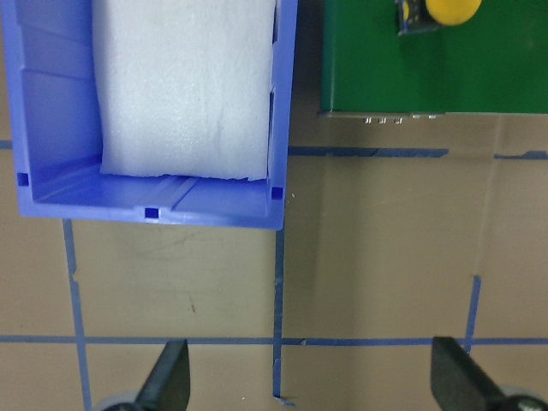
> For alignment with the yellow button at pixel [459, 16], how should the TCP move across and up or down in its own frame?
right by 4.8 in / up by 7.2 in
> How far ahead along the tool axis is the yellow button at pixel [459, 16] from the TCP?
6.1 in
